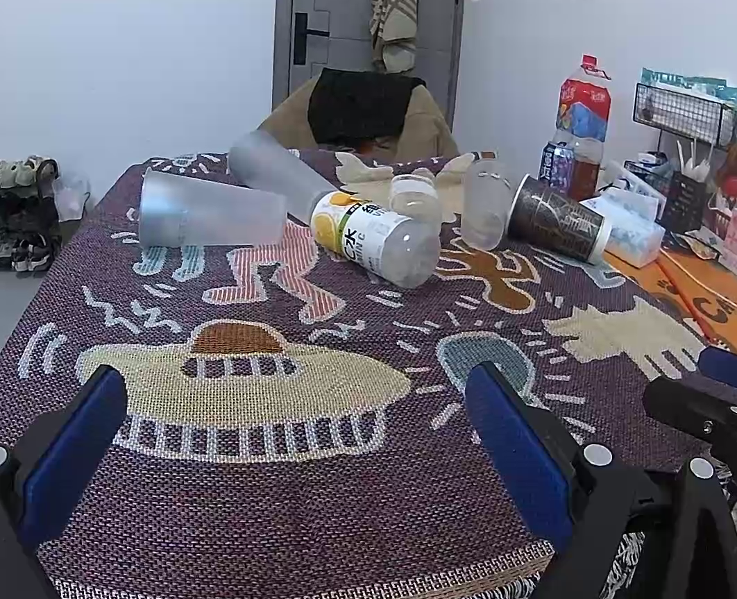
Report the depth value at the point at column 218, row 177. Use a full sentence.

The distance between the lens and the point at column 218, row 177 is 59.4 cm.

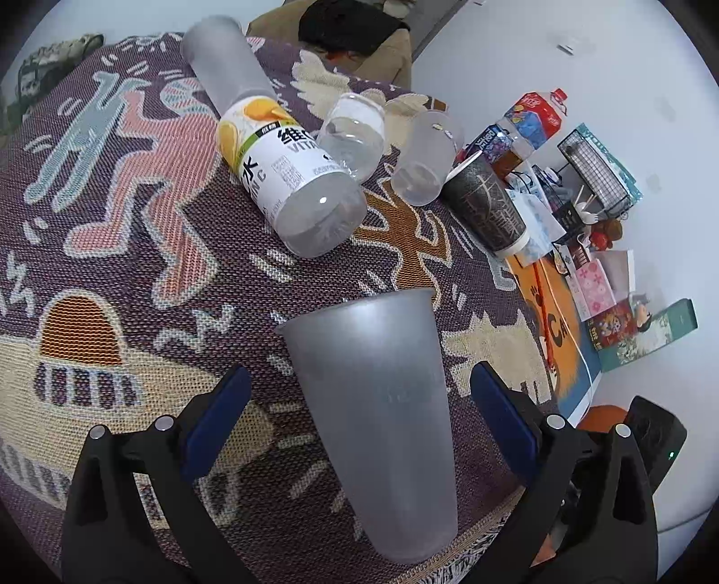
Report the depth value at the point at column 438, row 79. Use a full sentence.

The distance between the lens and the point at column 438, row 79 is 117.5 cm.

